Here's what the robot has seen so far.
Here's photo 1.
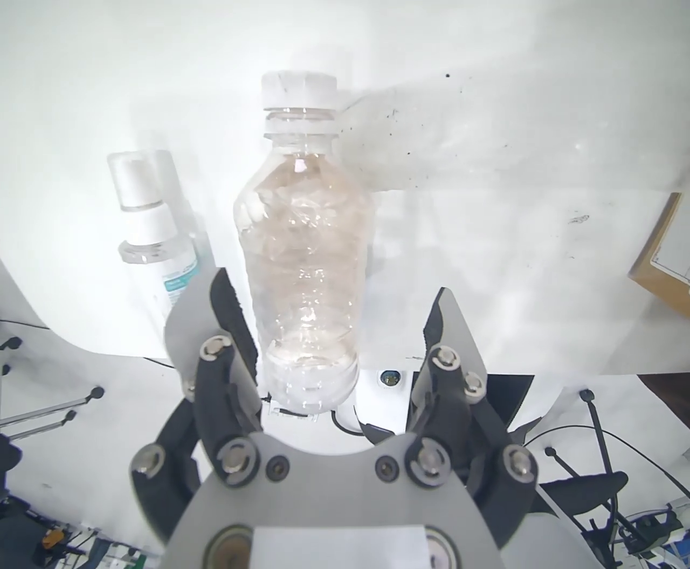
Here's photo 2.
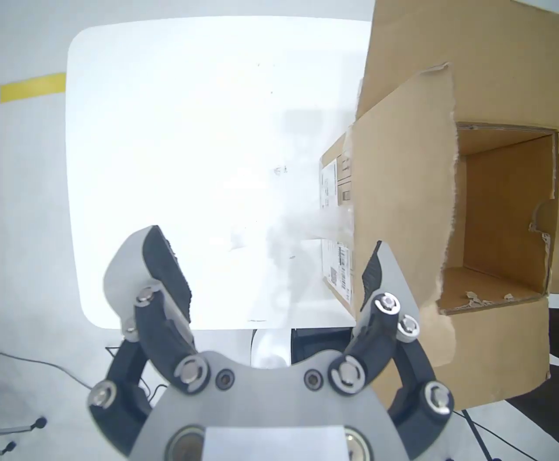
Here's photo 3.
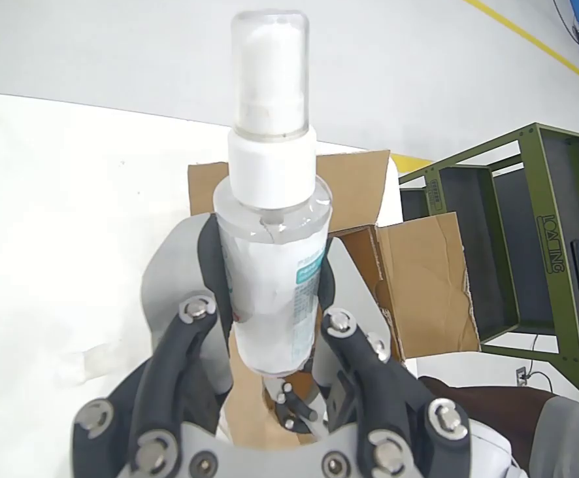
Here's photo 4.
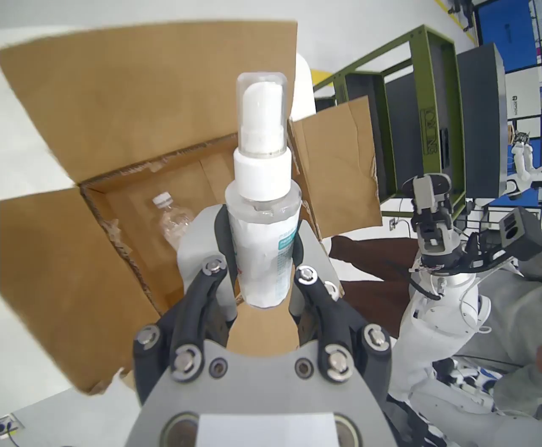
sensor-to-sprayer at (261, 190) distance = 9.3cm
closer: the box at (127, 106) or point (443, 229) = the box at (127, 106)
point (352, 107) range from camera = 31.5cm
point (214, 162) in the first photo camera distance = 14.5cm
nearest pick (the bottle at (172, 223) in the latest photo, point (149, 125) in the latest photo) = point (149, 125) in the latest photo
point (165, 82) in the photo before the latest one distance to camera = 118.5cm
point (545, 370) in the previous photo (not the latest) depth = 211.2cm
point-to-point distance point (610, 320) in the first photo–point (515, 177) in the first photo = 16.2cm
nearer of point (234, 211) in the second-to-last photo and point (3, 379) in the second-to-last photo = point (234, 211) in the second-to-last photo
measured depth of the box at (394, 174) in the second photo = 15.9cm
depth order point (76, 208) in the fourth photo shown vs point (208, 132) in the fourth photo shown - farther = point (208, 132) in the fourth photo shown
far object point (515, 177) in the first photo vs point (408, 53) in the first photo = point (515, 177) in the first photo
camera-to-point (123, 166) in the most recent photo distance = 21.5cm
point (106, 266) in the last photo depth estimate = 20.0cm
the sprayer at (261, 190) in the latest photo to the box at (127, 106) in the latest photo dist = 18.9cm
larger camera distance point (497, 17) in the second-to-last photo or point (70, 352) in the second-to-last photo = point (497, 17) in the second-to-last photo
